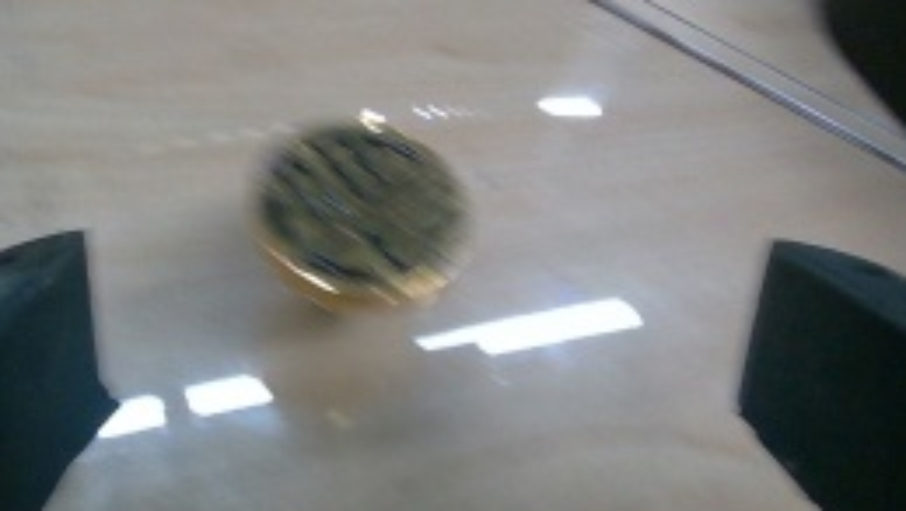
The knob seen at (365, 211) and the lid seen at (659, 407) are 2.8 inches apart.
Width-wise, the knob seen at (365, 211) comes in at 1.3 inches.
From the lens, the knob seen at (365, 211) is about 4.5 inches away.
